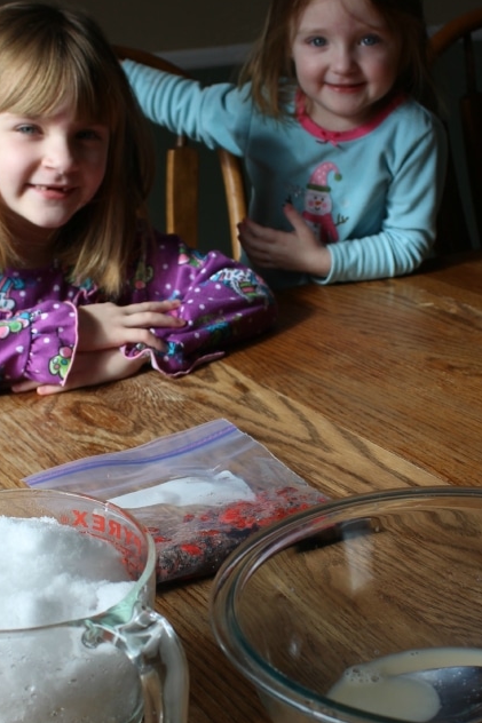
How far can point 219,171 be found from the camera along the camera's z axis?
8.45ft

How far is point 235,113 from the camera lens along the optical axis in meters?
1.62

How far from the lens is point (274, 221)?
164 centimetres

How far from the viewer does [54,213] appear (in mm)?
1239

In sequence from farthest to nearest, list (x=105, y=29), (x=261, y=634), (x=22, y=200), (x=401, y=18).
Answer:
1. (x=105, y=29)
2. (x=401, y=18)
3. (x=22, y=200)
4. (x=261, y=634)

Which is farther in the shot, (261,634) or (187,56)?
(187,56)

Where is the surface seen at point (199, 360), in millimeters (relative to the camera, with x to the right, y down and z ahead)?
(-39, 0, 1123)

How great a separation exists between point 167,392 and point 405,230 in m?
0.54

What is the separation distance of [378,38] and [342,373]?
594 millimetres

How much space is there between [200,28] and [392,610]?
6.46 feet

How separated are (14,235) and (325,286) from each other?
356 mm

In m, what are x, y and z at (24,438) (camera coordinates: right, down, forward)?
(-0.18, 0.06, 0.97)

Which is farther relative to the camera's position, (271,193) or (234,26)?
(234,26)

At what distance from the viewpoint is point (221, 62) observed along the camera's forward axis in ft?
8.11

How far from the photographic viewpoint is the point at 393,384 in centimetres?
105

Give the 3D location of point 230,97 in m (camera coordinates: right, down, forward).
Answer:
(-0.01, -0.36, 1.63)

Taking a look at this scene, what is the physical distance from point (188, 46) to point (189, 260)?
4.03 ft

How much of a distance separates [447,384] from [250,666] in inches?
22.2

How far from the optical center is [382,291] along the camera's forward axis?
1.33 metres

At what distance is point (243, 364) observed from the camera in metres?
1.12

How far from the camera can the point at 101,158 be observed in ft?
4.13

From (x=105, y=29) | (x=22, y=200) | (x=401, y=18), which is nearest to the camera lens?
(x=22, y=200)

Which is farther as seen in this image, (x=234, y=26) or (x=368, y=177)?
(x=234, y=26)
